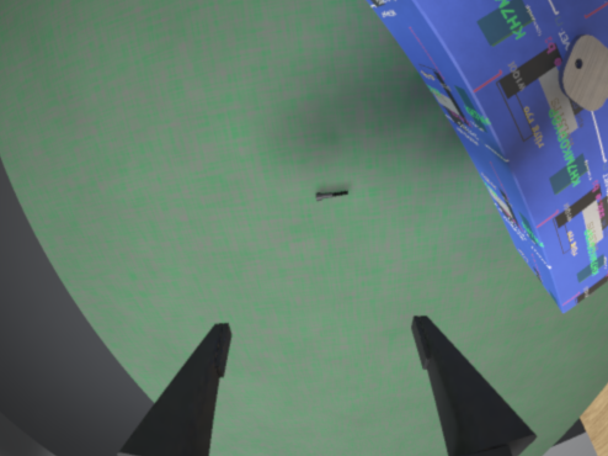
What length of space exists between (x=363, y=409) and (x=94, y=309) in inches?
10.66

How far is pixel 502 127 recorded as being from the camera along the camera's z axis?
99 mm

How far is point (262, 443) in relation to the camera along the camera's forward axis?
14.44 inches

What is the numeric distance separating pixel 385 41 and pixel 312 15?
37mm

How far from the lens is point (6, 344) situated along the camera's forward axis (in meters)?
1.781

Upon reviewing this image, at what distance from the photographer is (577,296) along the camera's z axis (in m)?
0.144

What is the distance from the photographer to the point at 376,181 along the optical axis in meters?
0.182

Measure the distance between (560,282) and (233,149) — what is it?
18.2 centimetres

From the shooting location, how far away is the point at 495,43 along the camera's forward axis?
3.32 inches

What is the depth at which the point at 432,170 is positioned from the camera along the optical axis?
0.583 ft

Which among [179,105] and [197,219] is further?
[197,219]

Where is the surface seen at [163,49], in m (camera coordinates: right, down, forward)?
(-0.071, -0.086, 0.145)

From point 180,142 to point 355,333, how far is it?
17.9 centimetres

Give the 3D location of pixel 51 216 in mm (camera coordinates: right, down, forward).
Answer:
(-177, -7, 196)

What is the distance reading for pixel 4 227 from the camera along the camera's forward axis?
48.66 inches
